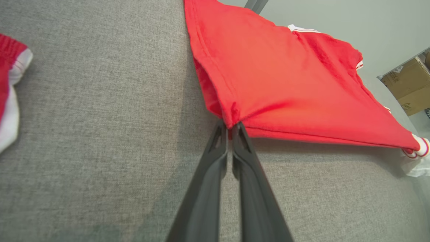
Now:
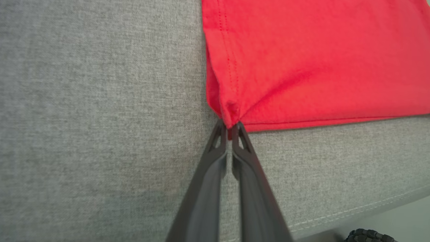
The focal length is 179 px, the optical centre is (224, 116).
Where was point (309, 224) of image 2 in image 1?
out of view
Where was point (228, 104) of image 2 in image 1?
moved
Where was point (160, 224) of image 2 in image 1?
out of view
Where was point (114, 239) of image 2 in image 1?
out of view
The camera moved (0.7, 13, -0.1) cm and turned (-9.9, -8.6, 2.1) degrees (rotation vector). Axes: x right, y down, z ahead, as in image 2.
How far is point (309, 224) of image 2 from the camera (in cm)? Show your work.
Same point in image 1: out of view, so can't triangulate
Depth by eye ~ 11.8 cm
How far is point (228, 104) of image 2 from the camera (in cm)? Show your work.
Same point in image 1: it moved, so can't triangulate
Depth by eye ~ 10.1 cm
